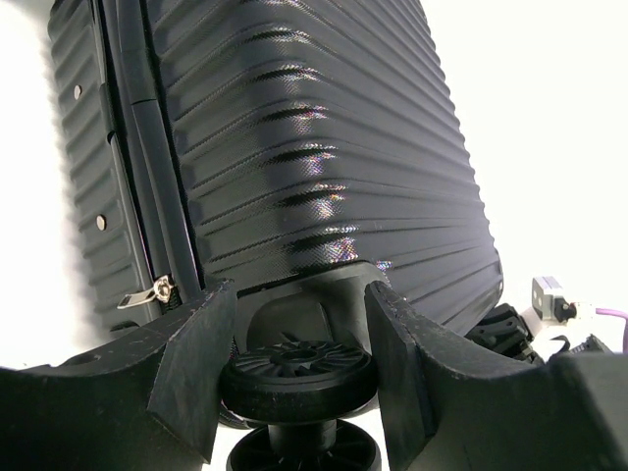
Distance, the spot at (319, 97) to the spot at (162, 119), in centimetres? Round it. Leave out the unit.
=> 9
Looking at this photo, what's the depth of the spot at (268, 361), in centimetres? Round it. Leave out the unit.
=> 13
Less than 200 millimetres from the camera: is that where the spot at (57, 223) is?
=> No
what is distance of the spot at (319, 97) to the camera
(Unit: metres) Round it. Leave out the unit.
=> 0.20
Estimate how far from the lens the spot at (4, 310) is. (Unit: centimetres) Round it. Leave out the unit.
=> 24
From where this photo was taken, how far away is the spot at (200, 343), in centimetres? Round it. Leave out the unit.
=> 10
